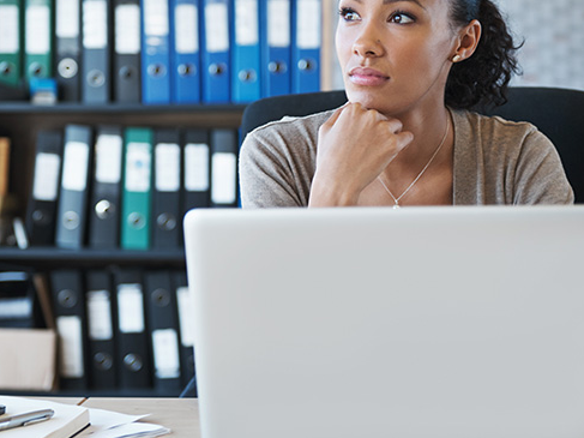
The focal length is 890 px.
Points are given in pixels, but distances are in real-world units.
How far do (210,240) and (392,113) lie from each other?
80 cm

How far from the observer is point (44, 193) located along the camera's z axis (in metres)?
2.67

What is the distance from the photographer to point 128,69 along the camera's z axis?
262cm

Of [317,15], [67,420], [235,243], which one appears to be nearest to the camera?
[235,243]

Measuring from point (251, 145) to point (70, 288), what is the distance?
4.78 ft

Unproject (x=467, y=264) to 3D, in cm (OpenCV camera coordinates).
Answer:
(13, 3, 68)

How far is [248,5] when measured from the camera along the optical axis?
2.57 metres

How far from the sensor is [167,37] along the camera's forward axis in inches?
103

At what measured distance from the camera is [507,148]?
145 cm

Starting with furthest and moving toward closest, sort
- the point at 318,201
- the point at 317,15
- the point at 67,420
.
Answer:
the point at 317,15 → the point at 318,201 → the point at 67,420

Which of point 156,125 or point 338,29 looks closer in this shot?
point 338,29

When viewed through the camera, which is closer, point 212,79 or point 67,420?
point 67,420

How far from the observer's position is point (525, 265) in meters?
0.68

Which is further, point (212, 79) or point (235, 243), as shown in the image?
point (212, 79)

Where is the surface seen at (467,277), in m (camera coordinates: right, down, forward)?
(0.13, 0.04, 0.68)

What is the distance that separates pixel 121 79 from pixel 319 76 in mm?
589

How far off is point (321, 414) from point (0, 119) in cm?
249

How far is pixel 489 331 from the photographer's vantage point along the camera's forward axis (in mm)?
691

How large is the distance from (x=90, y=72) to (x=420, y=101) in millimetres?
1436

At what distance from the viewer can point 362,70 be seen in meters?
1.34

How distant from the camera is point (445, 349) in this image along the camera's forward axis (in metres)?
0.70

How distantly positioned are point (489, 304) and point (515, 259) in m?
0.04

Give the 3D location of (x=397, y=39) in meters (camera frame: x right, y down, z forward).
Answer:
(0.16, -0.27, 1.34)
